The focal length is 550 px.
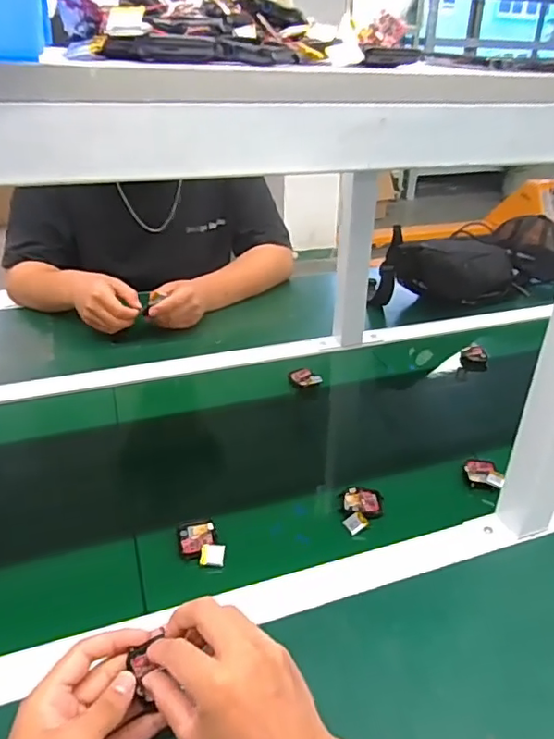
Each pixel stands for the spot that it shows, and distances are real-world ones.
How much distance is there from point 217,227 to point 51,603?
83.2 cm

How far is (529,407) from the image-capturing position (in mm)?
504

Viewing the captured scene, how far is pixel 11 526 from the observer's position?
111.4 cm

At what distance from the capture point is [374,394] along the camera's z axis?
0.953 metres

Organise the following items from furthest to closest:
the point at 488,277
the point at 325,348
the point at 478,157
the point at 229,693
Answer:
the point at 488,277 > the point at 325,348 > the point at 478,157 > the point at 229,693

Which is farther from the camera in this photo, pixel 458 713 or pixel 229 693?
pixel 458 713

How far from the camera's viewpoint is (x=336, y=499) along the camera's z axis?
1.974ft

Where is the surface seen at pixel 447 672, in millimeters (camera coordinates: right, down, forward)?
(138, 246, 436)

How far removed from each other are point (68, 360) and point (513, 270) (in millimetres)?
802

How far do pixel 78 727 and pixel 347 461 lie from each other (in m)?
0.716

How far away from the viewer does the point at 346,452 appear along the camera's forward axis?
0.999m

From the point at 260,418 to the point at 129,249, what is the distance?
540mm

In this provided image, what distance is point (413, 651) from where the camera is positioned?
1.486ft

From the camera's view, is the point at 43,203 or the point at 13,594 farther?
the point at 13,594

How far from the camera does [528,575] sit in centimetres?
51.5

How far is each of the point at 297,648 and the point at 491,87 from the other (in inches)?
17.34

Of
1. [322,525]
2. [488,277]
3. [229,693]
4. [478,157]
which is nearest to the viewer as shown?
[229,693]

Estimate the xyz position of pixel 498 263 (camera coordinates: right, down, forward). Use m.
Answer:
(0.408, -0.195, 0.995)

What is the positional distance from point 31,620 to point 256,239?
2.916 feet

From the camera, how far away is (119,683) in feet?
1.220

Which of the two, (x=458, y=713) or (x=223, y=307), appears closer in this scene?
(x=458, y=713)

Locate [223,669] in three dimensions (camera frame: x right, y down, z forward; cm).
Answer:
(-3.1, 17.6, 32.4)

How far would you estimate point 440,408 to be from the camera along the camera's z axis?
903 mm
